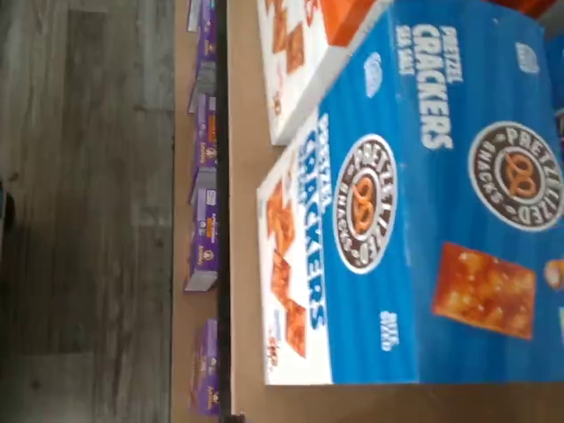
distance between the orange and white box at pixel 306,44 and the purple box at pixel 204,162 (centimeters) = 57.5
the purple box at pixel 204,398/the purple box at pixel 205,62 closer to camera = purple box at pixel 204,398
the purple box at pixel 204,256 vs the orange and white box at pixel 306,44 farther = purple box
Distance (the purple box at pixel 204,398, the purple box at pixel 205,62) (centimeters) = 56.7
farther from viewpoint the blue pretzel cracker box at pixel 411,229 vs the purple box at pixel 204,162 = purple box
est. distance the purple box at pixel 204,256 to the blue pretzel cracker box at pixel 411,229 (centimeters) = 67.9
